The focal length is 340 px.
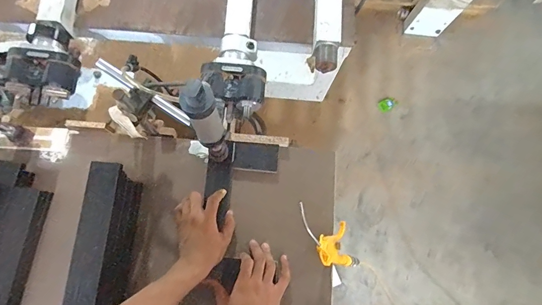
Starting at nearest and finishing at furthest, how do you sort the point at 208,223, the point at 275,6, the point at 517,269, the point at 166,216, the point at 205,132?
the point at 205,132
the point at 208,223
the point at 166,216
the point at 275,6
the point at 517,269

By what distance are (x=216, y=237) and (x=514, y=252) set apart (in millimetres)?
1511

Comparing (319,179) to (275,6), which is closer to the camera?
(319,179)

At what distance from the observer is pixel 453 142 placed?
1.683m

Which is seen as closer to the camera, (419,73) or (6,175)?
(6,175)

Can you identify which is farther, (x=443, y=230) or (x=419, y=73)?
(x=419, y=73)

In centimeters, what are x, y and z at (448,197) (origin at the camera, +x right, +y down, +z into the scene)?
(83.1, 21.1, 160.6)

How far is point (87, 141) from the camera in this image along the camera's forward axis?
2.346ft

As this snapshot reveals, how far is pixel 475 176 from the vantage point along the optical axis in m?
1.706

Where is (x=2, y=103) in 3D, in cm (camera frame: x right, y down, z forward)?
(-49.5, -9.0, 59.8)

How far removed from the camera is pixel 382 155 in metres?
1.610

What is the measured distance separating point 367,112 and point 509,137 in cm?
80.3

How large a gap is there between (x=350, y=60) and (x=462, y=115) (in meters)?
0.610

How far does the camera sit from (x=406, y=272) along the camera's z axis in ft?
5.003

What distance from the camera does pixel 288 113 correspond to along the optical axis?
1660 mm

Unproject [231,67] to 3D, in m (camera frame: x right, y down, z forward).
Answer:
(-0.087, -0.183, 0.728)

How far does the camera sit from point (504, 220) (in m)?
1.595

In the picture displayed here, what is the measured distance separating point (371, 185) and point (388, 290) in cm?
46.6

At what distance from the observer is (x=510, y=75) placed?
1889mm

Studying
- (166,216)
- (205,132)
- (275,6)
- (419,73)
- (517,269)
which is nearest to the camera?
(205,132)

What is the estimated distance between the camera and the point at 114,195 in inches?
22.18

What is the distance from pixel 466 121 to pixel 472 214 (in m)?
0.453

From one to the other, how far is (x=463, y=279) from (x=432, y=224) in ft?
0.860
